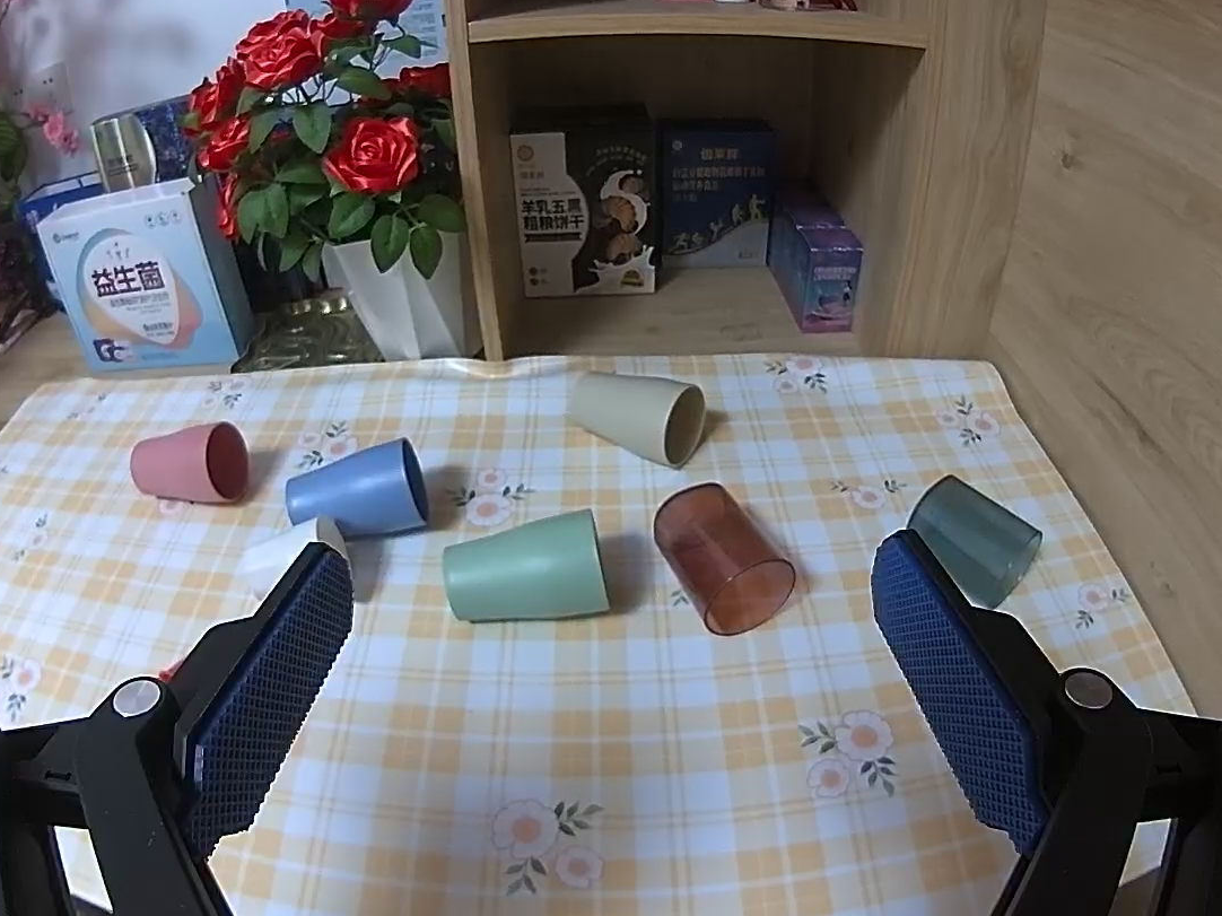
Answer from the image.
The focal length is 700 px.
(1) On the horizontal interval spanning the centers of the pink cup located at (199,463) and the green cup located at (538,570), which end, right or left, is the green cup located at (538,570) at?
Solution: right
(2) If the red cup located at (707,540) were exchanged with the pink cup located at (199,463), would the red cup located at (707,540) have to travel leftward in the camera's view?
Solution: yes
